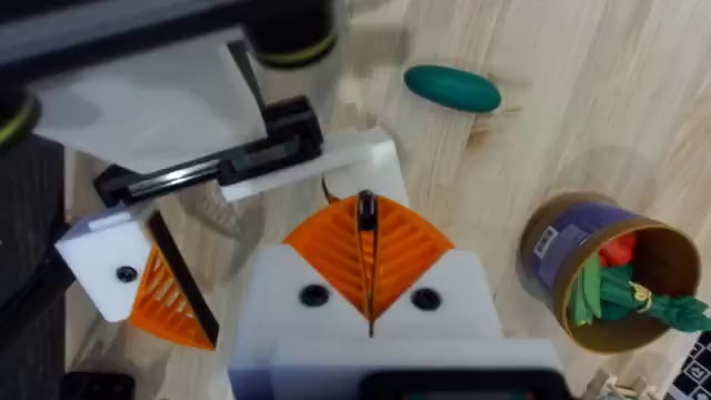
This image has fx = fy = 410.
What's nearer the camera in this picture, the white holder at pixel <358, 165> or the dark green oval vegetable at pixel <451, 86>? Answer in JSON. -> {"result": "white holder"}
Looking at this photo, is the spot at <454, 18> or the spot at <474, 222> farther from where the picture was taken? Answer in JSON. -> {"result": "spot at <474, 222>"}
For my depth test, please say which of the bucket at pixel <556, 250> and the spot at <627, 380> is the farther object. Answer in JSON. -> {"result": "spot at <627, 380>"}
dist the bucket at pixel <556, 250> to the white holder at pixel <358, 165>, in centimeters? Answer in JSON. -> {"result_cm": 26.9}
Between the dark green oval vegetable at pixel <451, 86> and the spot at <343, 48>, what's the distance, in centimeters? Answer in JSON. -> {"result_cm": 9.9}
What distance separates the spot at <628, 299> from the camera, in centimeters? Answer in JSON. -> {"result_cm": 37.8}
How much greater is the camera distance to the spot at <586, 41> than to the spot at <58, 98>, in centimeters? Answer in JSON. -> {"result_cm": 28.9}
